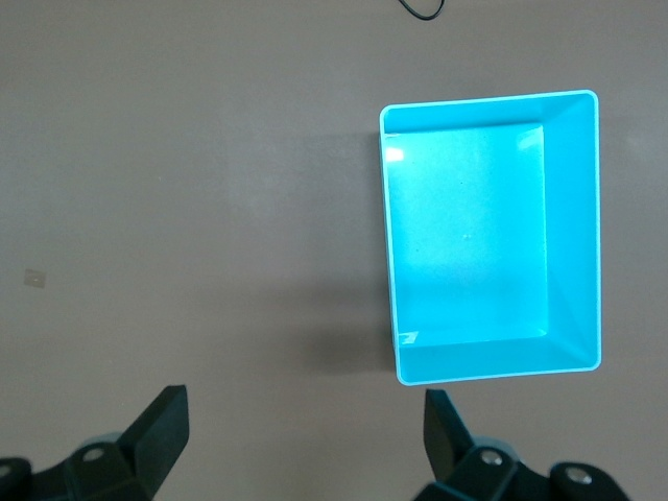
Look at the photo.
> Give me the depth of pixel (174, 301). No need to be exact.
approx. 56 cm
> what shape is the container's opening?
It's a rectangle with rounded corners.
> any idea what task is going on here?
No clear task is visible, as the gripper is open and holding nothing near an empty bin.
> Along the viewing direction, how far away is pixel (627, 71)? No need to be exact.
approx. 53 cm
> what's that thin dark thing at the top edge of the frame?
a curved black cord, maybe a cable
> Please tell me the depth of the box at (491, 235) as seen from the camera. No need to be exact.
approx. 55 cm
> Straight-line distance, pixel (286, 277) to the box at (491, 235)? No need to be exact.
approx. 29 cm
